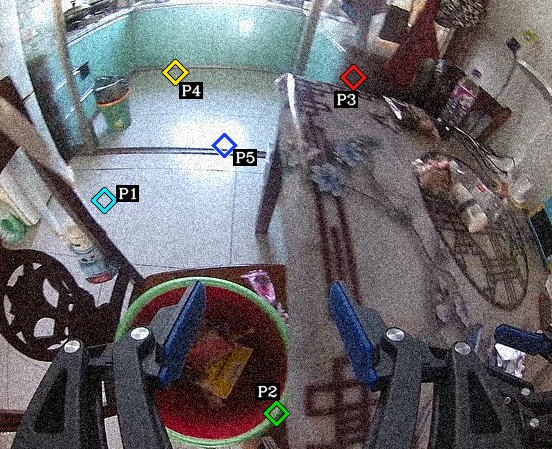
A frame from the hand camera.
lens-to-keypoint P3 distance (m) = 1.02
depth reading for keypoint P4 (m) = 2.01
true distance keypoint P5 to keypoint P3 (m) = 0.87
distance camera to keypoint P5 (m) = 1.47
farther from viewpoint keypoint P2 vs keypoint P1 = keypoint P1
